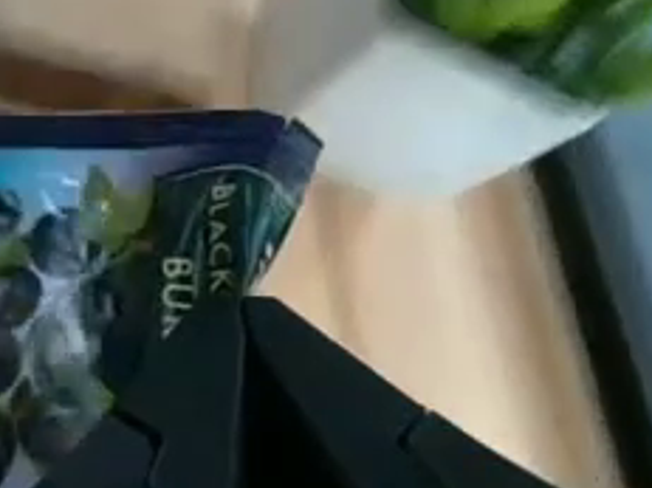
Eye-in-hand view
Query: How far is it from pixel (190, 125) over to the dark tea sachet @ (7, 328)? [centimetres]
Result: Approximately 3.8 centimetres
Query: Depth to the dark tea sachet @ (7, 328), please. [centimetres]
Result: Approximately 11.9 centimetres
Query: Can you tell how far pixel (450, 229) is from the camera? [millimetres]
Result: Approximately 293 millimetres
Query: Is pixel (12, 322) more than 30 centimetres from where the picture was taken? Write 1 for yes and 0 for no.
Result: 0
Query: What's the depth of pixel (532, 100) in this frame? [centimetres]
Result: Approximately 22.4 centimetres
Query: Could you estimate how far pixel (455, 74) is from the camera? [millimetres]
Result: Approximately 216 millimetres
